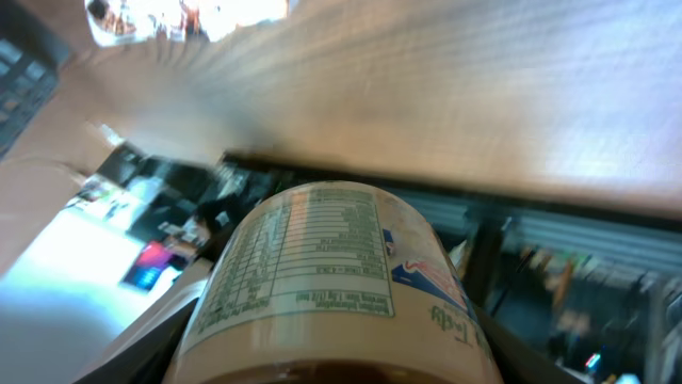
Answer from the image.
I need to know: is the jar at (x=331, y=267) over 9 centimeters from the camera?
no
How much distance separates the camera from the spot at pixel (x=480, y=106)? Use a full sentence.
The depth of the spot at pixel (x=480, y=106) is 22.6 centimeters.
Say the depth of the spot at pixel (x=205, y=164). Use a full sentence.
In this image, the depth of the spot at pixel (x=205, y=164) is roughly 68.9 centimeters.
